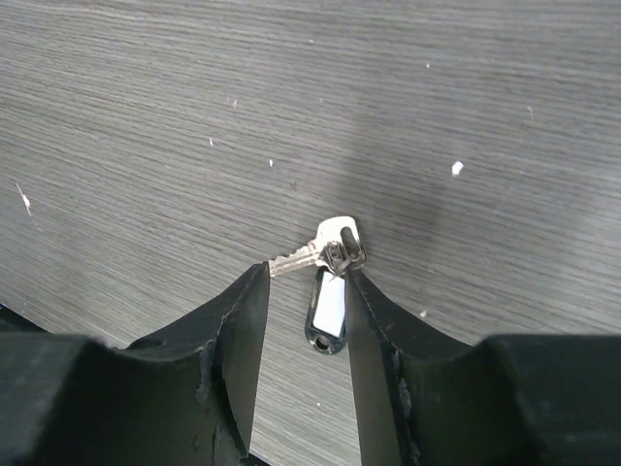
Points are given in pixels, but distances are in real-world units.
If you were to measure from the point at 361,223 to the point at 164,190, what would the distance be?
4.34 inches

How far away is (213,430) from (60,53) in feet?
0.765

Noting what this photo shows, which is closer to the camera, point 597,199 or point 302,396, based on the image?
point 597,199

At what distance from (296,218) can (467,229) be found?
0.073 metres

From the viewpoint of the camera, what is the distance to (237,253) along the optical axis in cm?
19.3

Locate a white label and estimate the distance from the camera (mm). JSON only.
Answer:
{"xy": [329, 309], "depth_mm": 177}

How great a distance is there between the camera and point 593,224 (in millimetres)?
128

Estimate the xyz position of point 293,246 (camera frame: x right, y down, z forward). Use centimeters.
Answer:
(-0.9, 0.6, 17.9)

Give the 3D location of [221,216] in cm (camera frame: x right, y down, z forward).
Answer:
(-4.6, -0.8, 19.2)

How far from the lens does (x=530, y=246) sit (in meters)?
0.138

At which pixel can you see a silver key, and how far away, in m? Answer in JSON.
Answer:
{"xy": [327, 244], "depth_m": 0.170}

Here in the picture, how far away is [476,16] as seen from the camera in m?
0.129

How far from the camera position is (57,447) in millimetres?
33

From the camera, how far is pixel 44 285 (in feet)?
0.891

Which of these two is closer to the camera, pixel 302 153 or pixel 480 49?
pixel 480 49

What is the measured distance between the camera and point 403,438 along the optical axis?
0.067 m

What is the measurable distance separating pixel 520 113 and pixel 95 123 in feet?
0.700

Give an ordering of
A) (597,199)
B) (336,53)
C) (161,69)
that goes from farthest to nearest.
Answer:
(161,69), (336,53), (597,199)

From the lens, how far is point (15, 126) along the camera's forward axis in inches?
9.61
